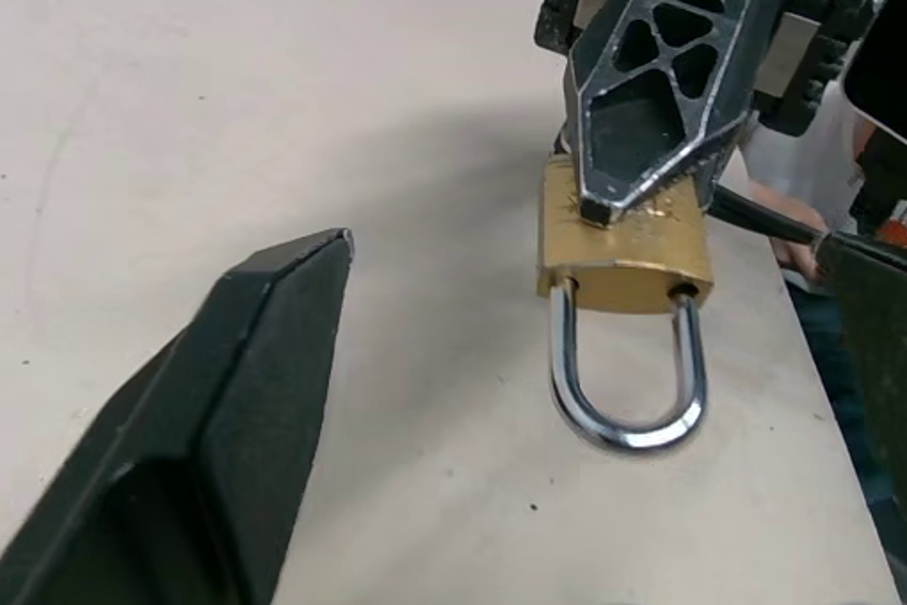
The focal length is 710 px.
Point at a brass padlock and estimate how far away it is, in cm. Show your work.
Location: (642, 266)
Opposite edges: (552, 304), (698, 304)
Size in pixels = 698 - 552 = 146 px
Physical size ~ 2.1 cm
Distance = focal length * physical size / size in pixels = 710 * 2.1 / 146 = 10.2 cm
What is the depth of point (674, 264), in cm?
9.8
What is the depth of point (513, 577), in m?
0.17
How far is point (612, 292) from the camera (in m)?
0.10
